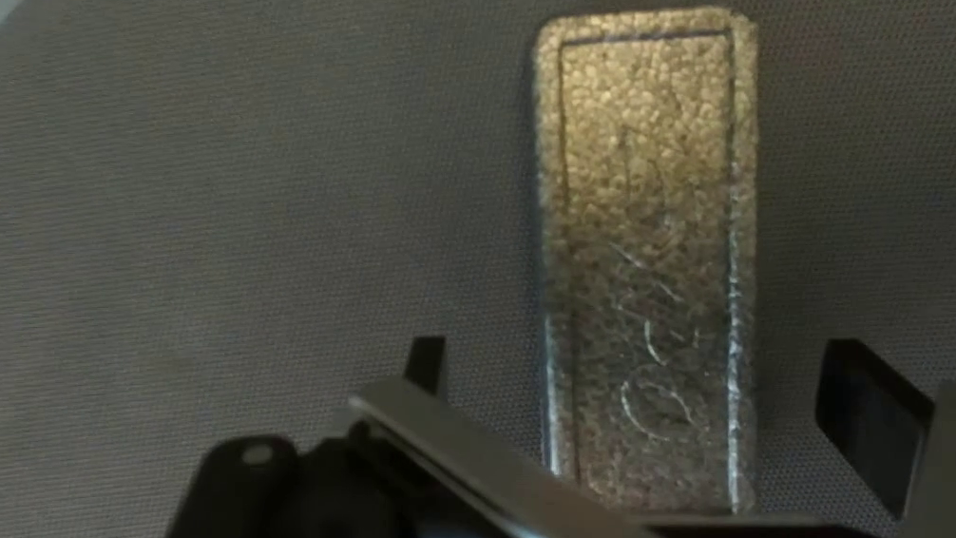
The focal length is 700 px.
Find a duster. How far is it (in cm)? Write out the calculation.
Location: (648, 203)
Edge pixels: (538, 261), (755, 261)
Size in pixels = 755 - 538 = 217 px
True size ~ 5.0 cm
Depth = focal length * true size / size in pixels = 700 * 5.0 / 217 = 16.1 cm
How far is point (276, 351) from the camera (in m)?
0.189
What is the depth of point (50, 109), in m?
0.180
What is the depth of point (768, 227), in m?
0.178
